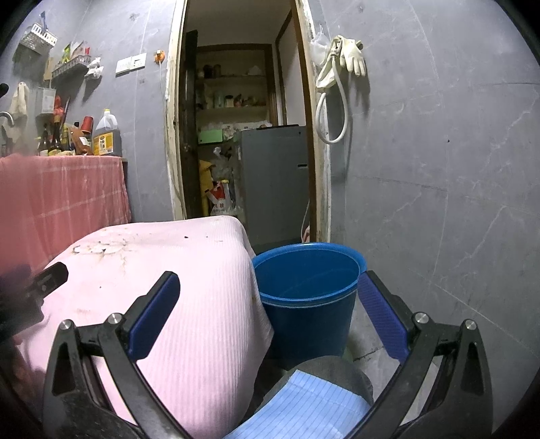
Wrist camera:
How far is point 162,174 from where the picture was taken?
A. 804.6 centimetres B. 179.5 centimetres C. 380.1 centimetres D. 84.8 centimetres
D
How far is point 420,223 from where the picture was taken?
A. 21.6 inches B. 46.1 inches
A
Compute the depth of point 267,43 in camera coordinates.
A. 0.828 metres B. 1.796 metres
B
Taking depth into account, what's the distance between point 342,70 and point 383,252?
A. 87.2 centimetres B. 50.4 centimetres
A
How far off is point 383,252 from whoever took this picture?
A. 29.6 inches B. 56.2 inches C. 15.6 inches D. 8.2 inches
A
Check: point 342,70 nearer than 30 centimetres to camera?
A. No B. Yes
A
